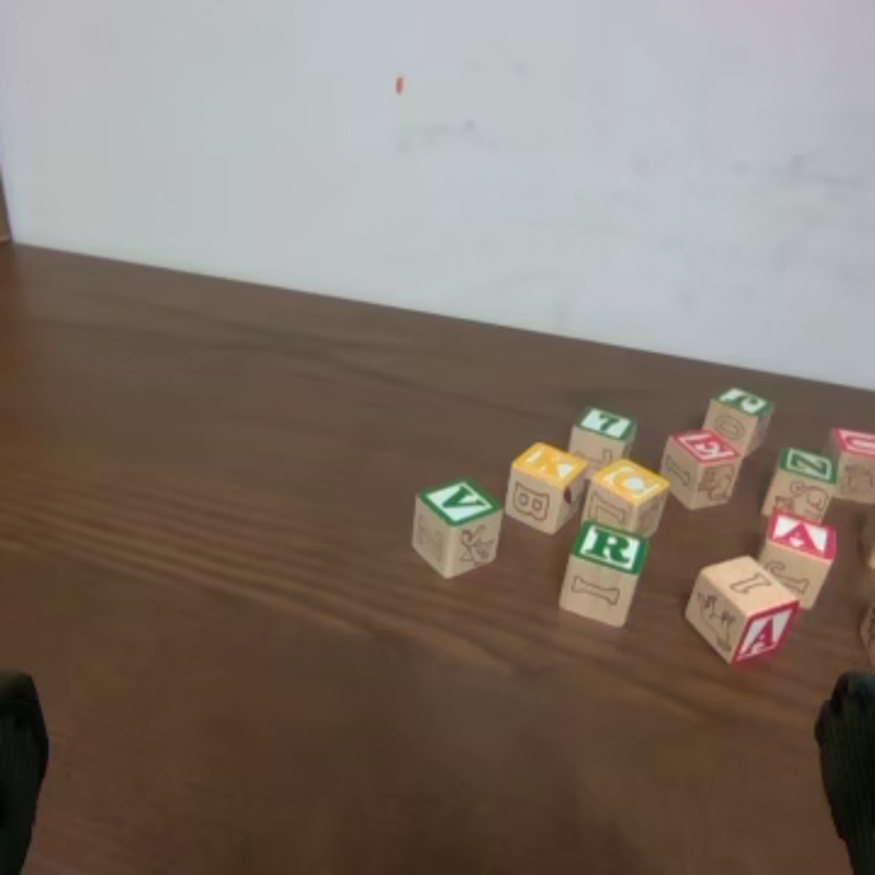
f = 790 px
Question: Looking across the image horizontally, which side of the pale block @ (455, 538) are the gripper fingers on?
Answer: Left

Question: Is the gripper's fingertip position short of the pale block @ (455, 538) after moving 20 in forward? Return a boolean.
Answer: False

